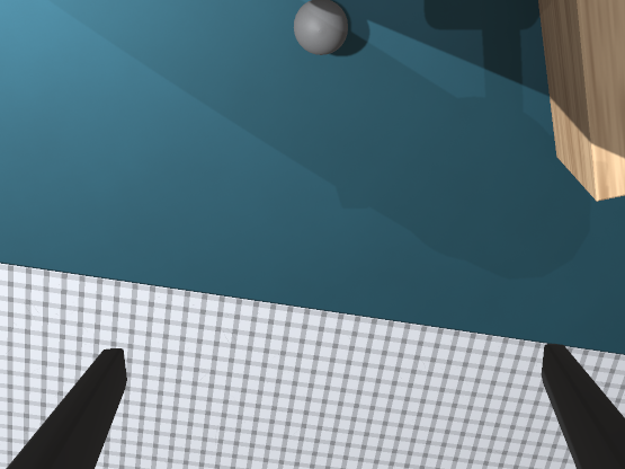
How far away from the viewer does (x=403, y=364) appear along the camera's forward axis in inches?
55.04

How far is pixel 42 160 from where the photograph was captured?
1.458 ft

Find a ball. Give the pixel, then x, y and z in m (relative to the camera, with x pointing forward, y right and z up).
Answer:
(320, 26), at (0.384, 0.004, 0.102)

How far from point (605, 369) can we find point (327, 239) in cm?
109.8

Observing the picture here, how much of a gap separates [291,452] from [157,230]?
1104mm

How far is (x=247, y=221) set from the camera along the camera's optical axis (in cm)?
45.5

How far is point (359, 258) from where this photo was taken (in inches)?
18.17

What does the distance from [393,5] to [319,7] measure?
0.045 m

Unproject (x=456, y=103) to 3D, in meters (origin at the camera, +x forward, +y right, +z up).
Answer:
(0.424, 0.079, 0.072)

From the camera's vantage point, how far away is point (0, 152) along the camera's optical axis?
444mm

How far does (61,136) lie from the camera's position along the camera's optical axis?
43.9cm

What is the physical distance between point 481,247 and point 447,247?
2.0cm

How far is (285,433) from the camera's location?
146.3 cm

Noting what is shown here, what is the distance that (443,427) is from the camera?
4.752ft

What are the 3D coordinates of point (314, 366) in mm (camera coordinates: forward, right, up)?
(1405, 4, -240)
